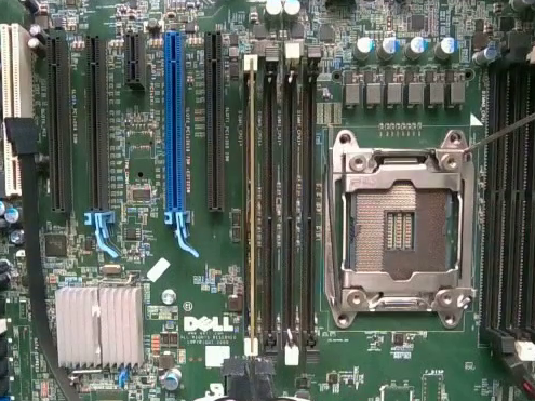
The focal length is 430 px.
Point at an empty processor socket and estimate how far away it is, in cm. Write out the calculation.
Position in the image: (402, 227)
Edges: (398, 310), (400, 149)
Apparent size = √((400 - 398)² + (310 - 149)²) = 161 px
True size ≈ 8.3 cm
Distance = focal length × true size / apparent size = 430 × 8.3 / 161 = 22.2 cm
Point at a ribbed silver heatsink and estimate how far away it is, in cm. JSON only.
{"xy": [97, 326], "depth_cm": 22.3}
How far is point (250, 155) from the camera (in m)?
0.221
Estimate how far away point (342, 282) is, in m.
0.221
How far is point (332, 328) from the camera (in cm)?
22.7
